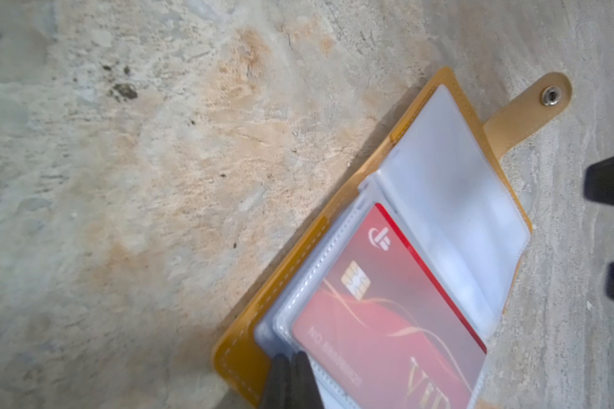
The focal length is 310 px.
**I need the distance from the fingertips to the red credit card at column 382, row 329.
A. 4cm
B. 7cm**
A

